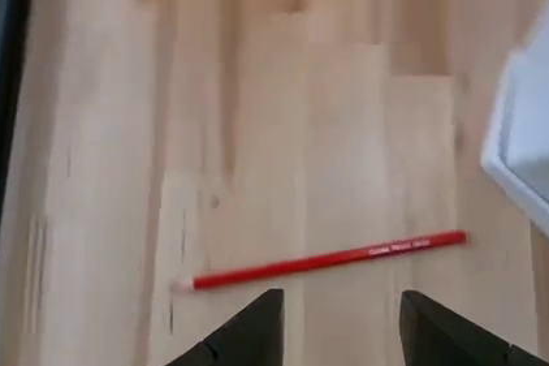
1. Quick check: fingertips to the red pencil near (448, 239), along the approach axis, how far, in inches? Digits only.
5.4
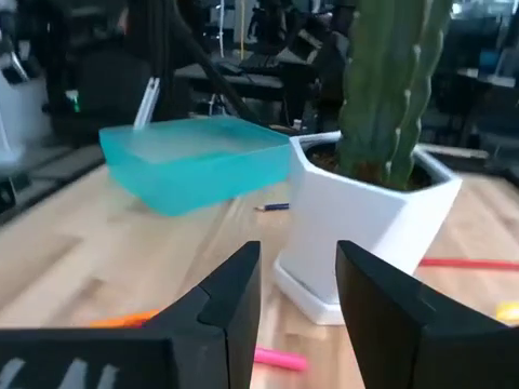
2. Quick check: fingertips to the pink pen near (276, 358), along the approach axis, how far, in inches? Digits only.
4.3
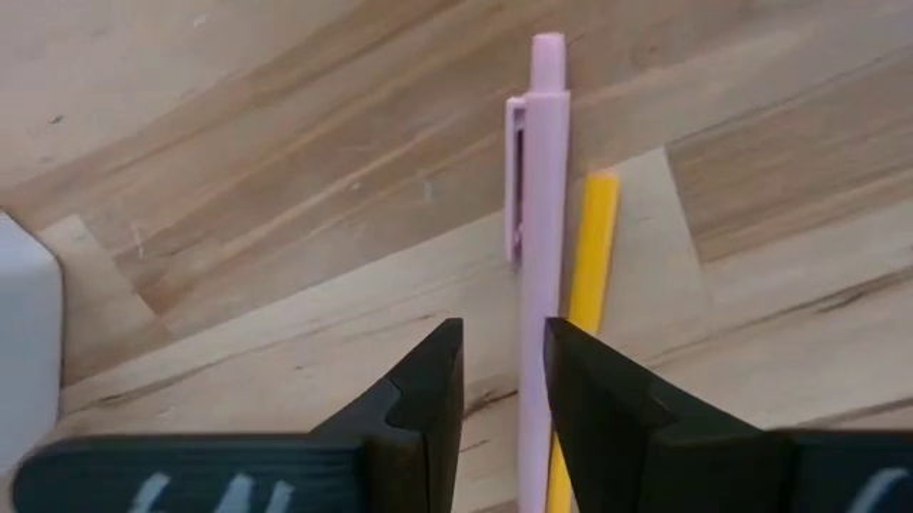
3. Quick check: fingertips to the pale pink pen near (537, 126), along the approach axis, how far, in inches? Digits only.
0.3
